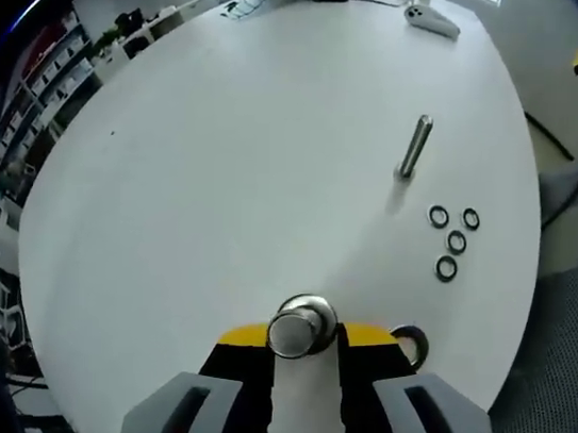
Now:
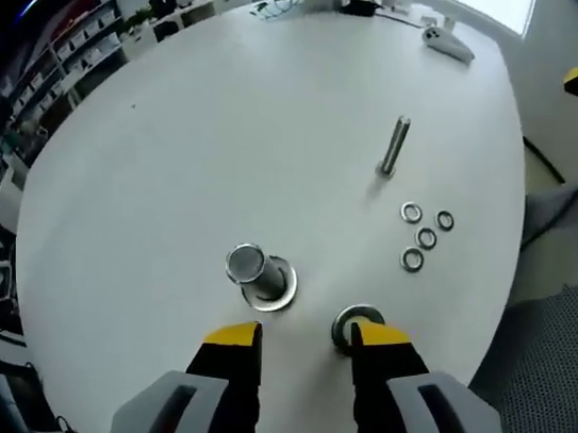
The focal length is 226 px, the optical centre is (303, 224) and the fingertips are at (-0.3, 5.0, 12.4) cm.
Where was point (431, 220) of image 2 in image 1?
[458, 221]
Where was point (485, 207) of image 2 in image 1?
[504, 197]
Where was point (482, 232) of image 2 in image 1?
[505, 224]
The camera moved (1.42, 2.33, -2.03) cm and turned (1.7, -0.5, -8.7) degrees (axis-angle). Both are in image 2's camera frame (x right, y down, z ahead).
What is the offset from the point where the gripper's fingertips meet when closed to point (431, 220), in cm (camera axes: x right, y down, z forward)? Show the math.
In image 1: (458, 221)
Lens distortion: too large to triangulate
Depth ~ 16.5 cm
Right of the camera ~ 10.6 cm
Down from the camera ~ -0.3 cm
Offset = (right, down, depth) - fingertips = (10.6, -0.3, 16.5) - (-0.3, 5.0, 12.4) = (10.9, -5.3, 4.1) cm
If I closed now, would that point be between the fingertips? no
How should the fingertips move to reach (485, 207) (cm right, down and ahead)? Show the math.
In image 1: (504, 197)
Lens distortion: too large to triangulate
Depth ~ 16.8 cm
Right of the camera ~ 17.9 cm
Down from the camera ~ -1.6 cm
Offset = (right, down, depth) - fingertips = (17.9, -1.6, 16.8) - (-0.3, 5.0, 12.4) = (18.2, -6.6, 4.4) cm
If I closed now, would that point be between the fingertips? no
